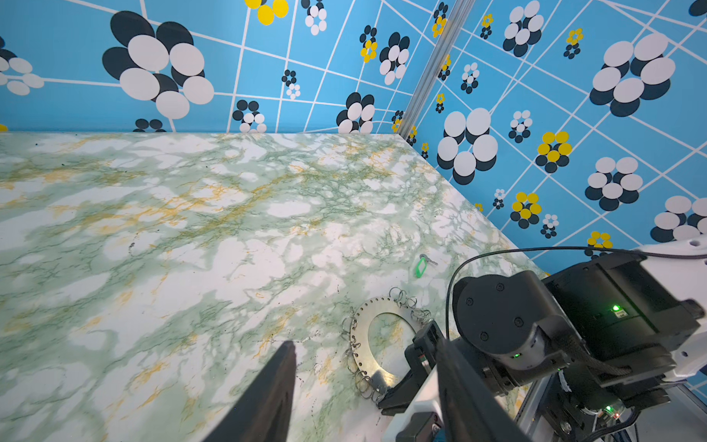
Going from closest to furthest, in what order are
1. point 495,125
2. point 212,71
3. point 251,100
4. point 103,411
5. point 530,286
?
point 530,286 → point 103,411 → point 212,71 → point 251,100 → point 495,125

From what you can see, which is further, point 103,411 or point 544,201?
point 544,201

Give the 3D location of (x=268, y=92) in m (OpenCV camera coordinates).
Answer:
(-0.195, -0.279, 0.588)

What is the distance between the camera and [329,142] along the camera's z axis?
720 mm

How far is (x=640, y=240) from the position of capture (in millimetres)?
581

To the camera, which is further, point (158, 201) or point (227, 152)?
point (227, 152)

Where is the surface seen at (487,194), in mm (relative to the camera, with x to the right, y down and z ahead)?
(430, -80, 812)

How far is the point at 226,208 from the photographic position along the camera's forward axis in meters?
0.45

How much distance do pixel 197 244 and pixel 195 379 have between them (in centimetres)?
17.2

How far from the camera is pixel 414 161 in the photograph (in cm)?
85.6

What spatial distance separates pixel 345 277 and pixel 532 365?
27.9 cm

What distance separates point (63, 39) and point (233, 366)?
487mm

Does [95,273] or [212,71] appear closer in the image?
[95,273]

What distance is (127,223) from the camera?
37.1cm

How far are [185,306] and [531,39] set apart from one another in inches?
36.18

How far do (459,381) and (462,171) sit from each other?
2.860 ft

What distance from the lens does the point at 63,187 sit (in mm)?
372

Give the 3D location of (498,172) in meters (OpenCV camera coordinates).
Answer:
(0.446, -0.139, 0.771)

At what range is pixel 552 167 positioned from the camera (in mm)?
670

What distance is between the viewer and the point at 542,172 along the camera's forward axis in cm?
68.9

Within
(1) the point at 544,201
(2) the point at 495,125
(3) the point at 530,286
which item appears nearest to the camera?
(3) the point at 530,286

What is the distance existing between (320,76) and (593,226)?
2.555 ft

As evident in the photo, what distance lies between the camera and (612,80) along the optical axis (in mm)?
551
